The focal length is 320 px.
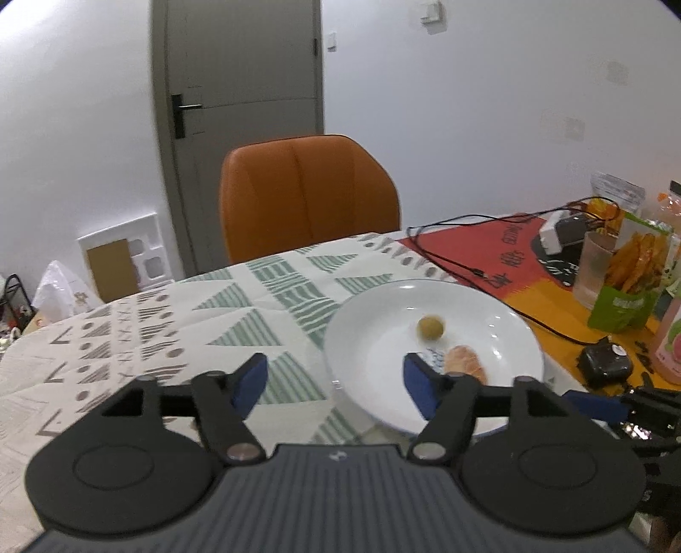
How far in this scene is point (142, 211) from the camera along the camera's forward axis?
1355 mm

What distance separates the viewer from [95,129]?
41.03 inches

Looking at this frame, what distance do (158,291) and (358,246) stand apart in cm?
33.0

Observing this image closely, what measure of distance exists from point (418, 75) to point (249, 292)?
3.331 feet

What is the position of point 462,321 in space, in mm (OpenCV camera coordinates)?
(138, 41, 331)

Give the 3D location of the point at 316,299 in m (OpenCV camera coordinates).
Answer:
(-0.026, 0.019, 0.390)

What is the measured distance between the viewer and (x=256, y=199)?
669mm

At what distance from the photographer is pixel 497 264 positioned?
0.489m

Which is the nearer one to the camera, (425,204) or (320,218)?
(320,218)

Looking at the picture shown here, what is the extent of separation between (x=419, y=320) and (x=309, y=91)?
5.297 ft

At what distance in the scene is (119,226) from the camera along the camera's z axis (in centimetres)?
129.6

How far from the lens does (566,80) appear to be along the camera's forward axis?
19.73 inches

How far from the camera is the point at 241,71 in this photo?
127.7cm

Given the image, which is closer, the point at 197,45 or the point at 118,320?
the point at 118,320

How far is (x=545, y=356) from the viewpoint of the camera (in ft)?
0.905

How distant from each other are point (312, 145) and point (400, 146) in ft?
1.756

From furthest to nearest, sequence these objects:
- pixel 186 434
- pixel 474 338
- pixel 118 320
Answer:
pixel 118 320, pixel 474 338, pixel 186 434

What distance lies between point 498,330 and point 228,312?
31.3 centimetres

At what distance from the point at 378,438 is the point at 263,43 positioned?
1.748 m

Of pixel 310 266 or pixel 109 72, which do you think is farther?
pixel 109 72

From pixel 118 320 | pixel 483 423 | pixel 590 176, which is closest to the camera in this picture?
pixel 483 423

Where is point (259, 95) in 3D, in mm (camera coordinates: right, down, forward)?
(-403, -971, 1380)

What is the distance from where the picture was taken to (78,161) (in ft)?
3.485
